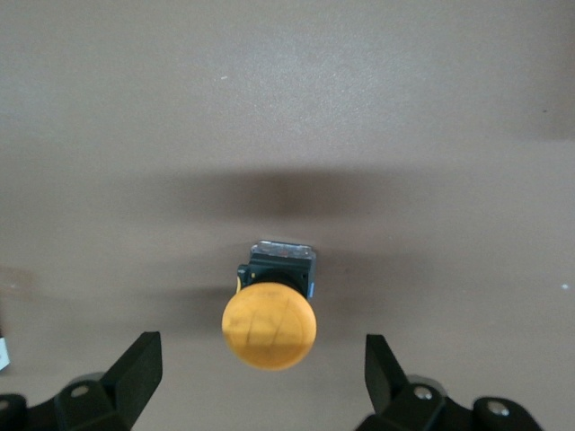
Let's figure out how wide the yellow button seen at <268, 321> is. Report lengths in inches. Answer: 1.5 in
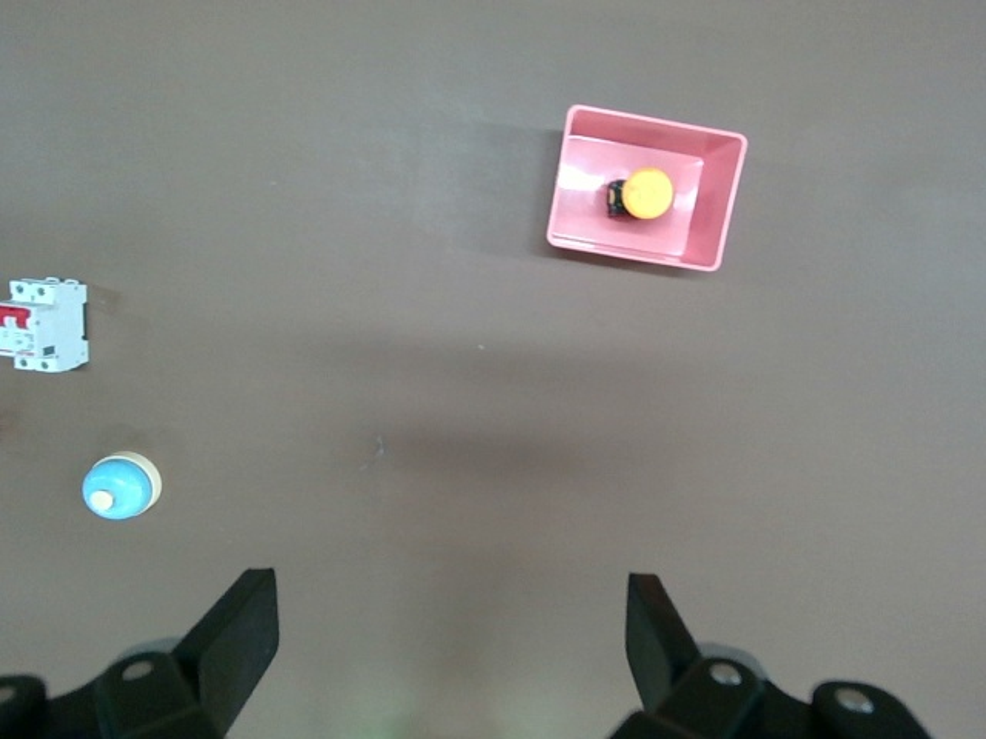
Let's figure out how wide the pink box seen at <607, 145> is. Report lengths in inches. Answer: 6.0 in
